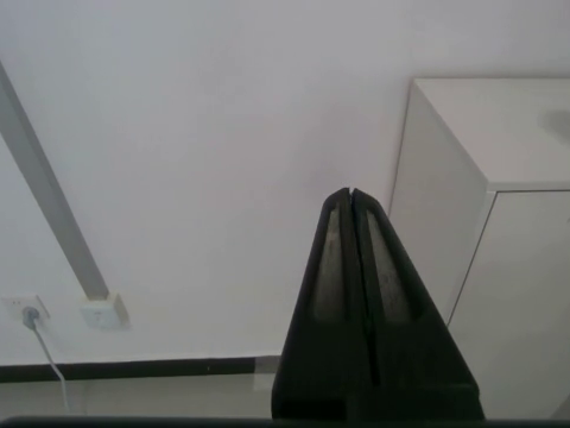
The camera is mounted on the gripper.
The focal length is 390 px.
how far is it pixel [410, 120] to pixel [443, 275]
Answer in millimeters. 217
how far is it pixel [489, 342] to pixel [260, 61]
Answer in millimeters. 437
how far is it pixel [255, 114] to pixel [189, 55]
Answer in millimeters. 107
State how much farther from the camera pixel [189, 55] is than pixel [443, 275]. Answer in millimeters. 99
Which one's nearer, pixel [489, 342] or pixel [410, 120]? pixel [489, 342]
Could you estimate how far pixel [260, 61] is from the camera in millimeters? 490
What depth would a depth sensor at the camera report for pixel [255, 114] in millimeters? 527
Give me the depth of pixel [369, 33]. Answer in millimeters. 473
